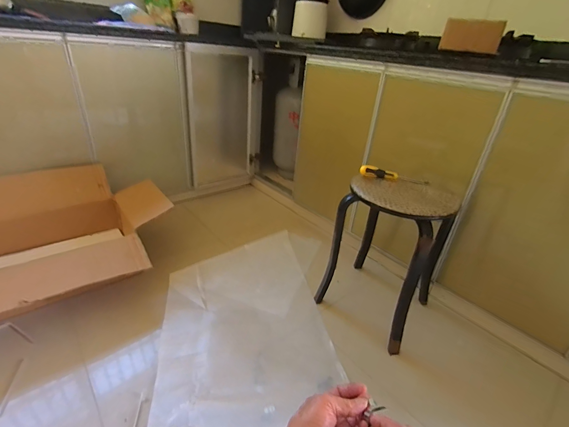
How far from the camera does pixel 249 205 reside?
1.71m

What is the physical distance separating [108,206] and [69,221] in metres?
0.15

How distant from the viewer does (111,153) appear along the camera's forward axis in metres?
2.39

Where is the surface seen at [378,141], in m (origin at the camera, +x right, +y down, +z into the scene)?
(0.453, -0.346, 1.455)

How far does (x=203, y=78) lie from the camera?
1.49 meters

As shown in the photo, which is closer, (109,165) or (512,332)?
(512,332)

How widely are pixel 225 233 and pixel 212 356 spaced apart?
2.071ft

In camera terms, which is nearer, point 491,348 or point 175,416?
point 175,416

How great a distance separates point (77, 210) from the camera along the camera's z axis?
48.72 inches

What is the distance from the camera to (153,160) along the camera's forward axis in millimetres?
2455

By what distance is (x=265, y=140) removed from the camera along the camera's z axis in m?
1.96

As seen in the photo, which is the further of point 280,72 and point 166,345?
point 280,72

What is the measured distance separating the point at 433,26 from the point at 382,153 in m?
0.63

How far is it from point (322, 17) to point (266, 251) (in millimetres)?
1215

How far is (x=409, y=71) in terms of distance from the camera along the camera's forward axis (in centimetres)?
101.4

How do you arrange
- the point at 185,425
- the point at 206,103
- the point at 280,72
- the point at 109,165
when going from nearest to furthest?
the point at 185,425, the point at 280,72, the point at 206,103, the point at 109,165

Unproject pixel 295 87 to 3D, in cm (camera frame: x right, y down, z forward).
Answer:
(5.9, -69.1, 166.1)

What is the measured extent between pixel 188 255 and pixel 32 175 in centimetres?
63.5

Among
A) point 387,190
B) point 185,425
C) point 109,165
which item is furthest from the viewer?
point 109,165

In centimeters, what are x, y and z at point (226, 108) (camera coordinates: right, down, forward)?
(-35.1, -64.2, 185.1)

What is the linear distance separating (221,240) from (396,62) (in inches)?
37.67

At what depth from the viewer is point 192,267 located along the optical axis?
117.0cm

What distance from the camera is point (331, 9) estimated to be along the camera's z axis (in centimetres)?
166.9
